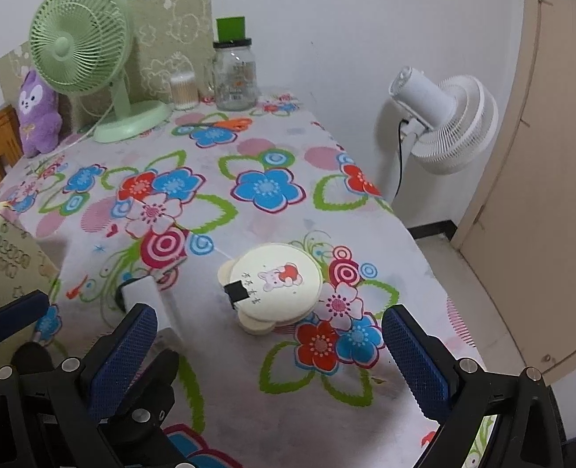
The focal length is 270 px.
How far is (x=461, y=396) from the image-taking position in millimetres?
53

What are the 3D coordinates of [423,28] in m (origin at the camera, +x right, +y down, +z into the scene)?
(0.392, -0.564, 0.525)

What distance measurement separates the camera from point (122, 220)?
260 mm

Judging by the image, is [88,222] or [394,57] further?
[394,57]

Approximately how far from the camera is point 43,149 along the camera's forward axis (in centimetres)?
40.1

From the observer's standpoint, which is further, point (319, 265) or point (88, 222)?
point (88, 222)

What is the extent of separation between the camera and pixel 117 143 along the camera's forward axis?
0.402 metres

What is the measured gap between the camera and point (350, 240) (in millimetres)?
248

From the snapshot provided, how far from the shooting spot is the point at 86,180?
0.319 m

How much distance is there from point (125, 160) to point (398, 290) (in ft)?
1.337

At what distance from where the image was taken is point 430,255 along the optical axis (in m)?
1.193

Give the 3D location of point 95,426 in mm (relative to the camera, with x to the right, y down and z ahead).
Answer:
(-46, 48, 41)

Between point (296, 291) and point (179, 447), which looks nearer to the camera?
point (179, 447)

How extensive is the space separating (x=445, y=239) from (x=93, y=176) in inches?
58.05

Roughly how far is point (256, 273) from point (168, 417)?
127 millimetres

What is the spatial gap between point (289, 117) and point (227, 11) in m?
0.306

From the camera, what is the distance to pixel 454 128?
0.506 m
